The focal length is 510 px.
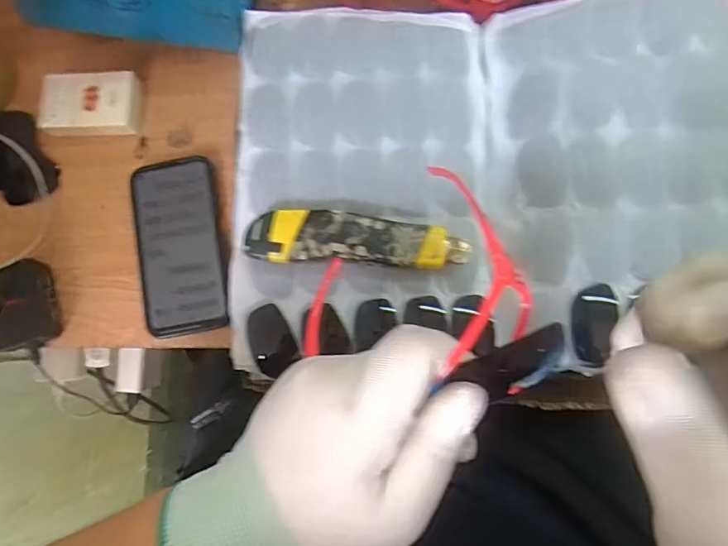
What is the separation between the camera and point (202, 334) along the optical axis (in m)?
0.472

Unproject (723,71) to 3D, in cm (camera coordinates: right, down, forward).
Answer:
(26.4, -14.8, 38.4)

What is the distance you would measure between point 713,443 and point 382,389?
101 mm

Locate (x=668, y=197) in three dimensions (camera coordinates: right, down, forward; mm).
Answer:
(222, -55, 382)

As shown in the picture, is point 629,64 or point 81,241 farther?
point 81,241

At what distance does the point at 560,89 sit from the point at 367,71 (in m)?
0.147

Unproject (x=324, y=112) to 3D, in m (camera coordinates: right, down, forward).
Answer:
(-0.031, -0.127, 0.405)

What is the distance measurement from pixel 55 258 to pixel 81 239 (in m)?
0.029

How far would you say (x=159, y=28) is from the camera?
0.463 metres

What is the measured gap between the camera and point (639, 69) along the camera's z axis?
0.392 metres

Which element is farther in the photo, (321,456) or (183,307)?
(183,307)

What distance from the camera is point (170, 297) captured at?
473 millimetres

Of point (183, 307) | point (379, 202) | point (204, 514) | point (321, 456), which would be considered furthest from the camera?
point (183, 307)

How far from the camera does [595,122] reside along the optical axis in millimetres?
387

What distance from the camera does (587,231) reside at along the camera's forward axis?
37.8 cm

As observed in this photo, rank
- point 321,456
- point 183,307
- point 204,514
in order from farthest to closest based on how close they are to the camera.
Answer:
1. point 183,307
2. point 204,514
3. point 321,456

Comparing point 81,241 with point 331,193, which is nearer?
point 331,193

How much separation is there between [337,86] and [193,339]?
0.844 feet

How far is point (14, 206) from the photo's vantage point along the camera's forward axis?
0.509 metres

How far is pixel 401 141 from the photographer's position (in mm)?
396

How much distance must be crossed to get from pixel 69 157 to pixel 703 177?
0.556 m

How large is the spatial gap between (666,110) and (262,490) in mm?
383

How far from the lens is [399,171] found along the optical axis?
39.2 centimetres
